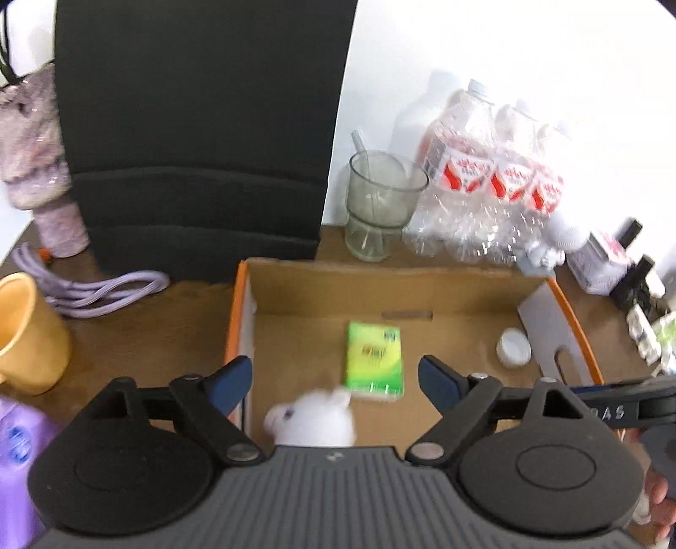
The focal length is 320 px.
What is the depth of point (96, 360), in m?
0.228
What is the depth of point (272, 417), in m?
0.198
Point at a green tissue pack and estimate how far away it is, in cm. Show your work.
Pixel: (374, 347)
Edge pixels: (346, 359), (402, 362)
Size in the image = sqrt((402 - 346)**2 + (362 - 359)**2) = 56 px
True size ~ 4.9 cm
Distance = focal length * true size / size in the image = 320 * 4.9 / 56 = 28.0 cm
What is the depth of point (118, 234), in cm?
26.3
